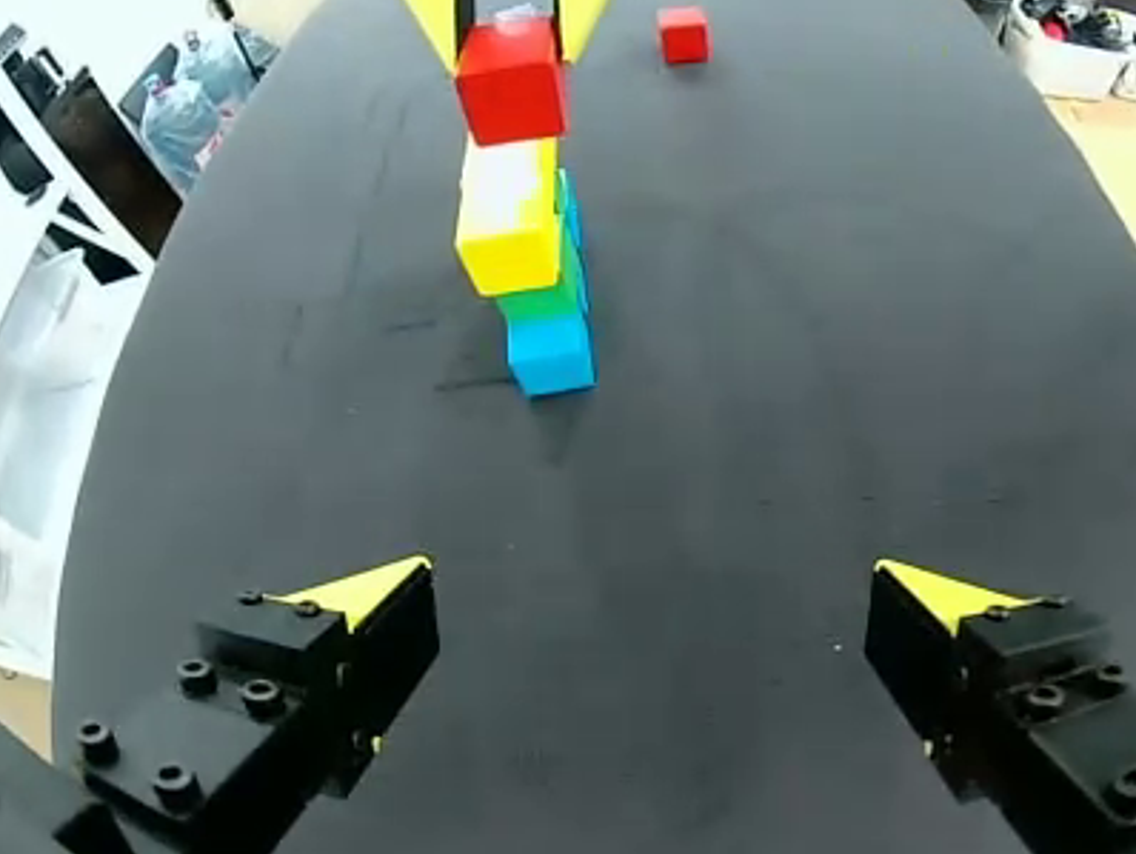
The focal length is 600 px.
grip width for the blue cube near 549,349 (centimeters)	3.4
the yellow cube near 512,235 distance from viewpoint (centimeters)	19.4
